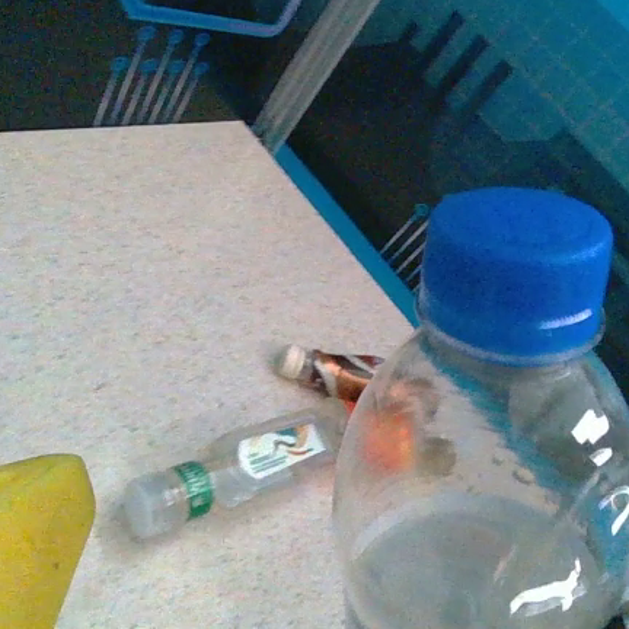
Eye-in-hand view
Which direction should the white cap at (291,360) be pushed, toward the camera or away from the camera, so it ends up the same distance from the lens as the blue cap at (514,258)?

toward the camera

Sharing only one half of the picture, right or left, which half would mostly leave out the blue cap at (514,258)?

left

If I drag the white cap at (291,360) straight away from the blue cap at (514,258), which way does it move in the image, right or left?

left

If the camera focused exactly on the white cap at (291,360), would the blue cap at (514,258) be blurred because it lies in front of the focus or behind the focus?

in front of the focus

